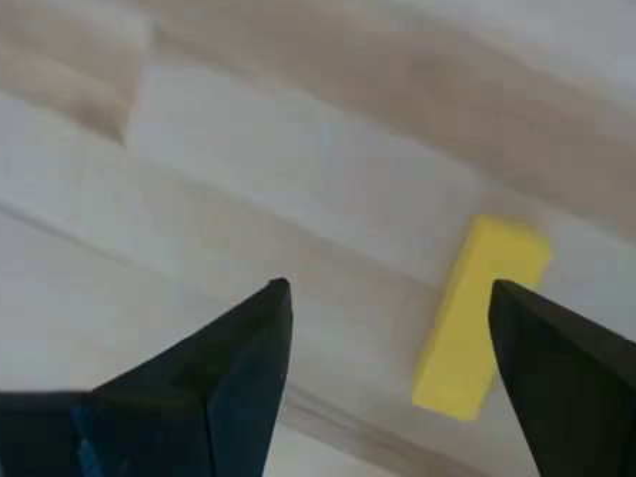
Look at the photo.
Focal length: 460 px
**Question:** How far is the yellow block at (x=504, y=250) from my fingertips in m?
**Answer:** 0.061 m

